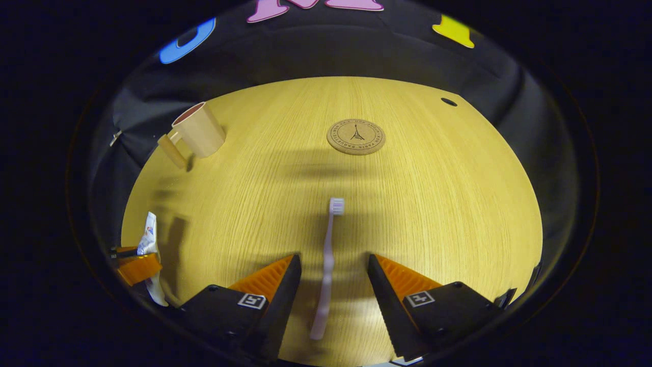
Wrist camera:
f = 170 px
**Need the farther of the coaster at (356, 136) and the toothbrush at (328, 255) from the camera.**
the coaster

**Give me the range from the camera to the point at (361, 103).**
31.0 cm

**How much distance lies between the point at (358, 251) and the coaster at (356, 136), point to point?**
19.0 cm

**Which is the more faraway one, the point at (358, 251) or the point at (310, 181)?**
the point at (310, 181)

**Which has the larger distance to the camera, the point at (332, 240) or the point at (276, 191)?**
the point at (276, 191)

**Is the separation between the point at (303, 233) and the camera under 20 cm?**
yes

